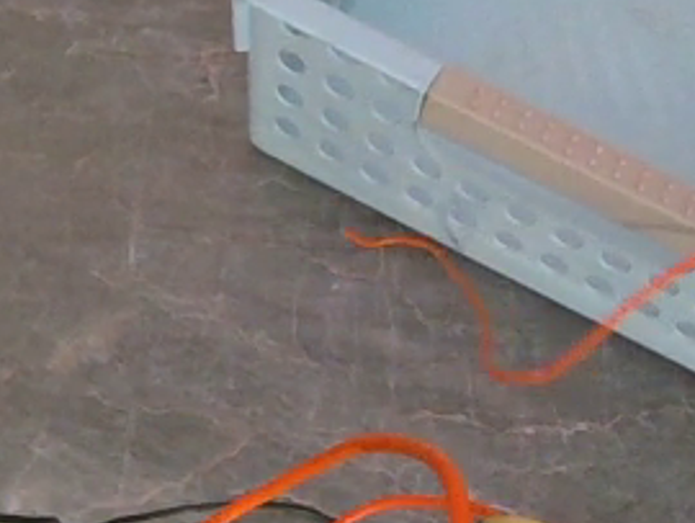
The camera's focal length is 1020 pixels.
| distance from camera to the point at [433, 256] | 0.32 metres |
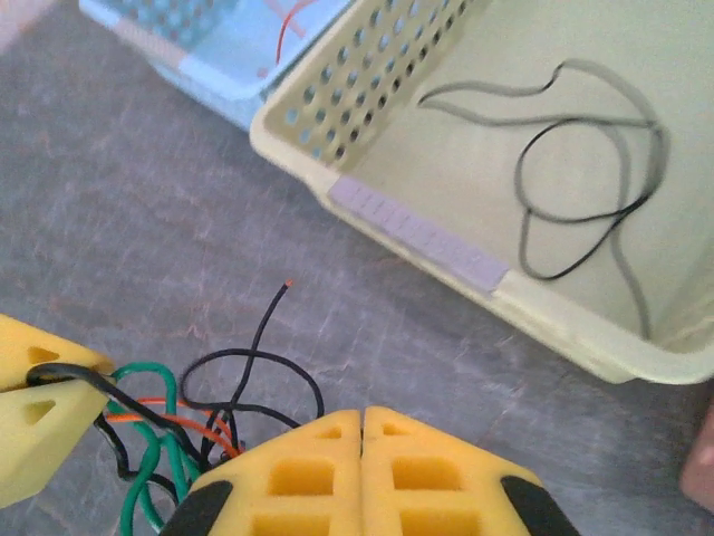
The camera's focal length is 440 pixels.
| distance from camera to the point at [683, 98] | 0.24 metres |
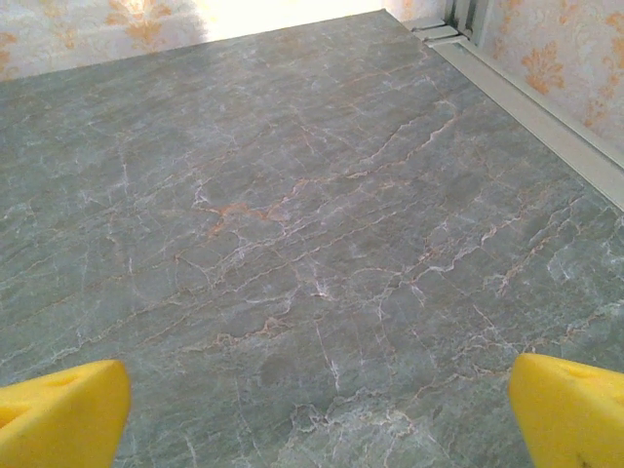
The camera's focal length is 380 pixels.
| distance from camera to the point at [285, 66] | 0.35 metres |
